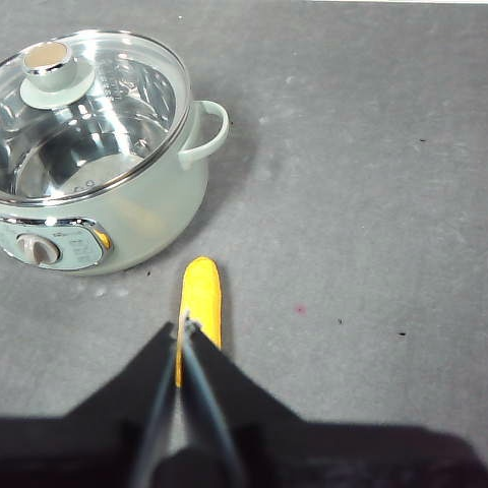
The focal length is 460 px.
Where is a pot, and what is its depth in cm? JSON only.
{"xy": [147, 218], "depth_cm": 41.8}
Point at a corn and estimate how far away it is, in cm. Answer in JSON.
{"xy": [202, 295], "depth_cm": 41.8}
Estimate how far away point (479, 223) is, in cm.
45.5
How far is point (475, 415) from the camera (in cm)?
36.2
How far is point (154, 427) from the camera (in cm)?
8.5
